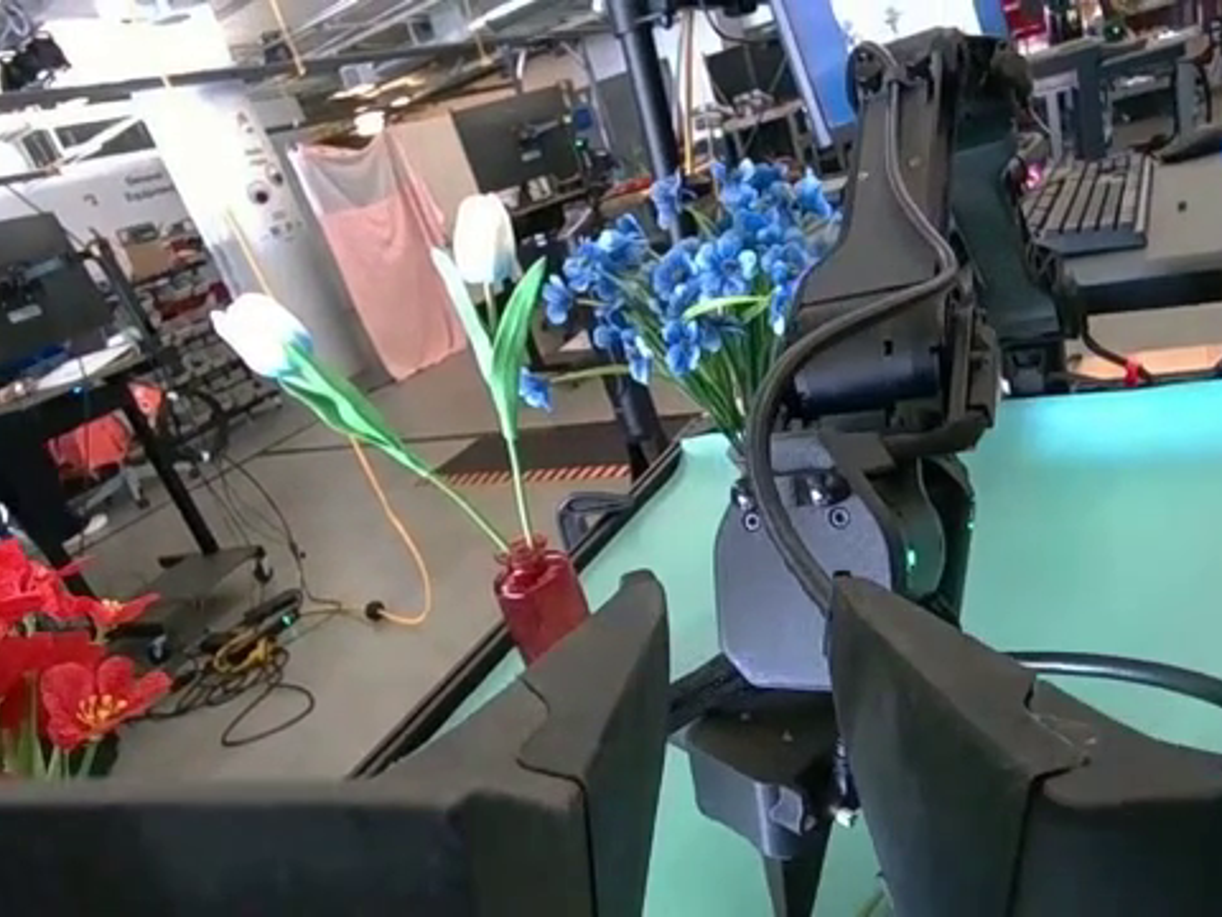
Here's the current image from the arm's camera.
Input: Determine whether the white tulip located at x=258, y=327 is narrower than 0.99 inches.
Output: No
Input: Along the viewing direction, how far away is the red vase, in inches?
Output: 20.1 inches
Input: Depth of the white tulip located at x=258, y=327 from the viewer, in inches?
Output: 15.3 inches
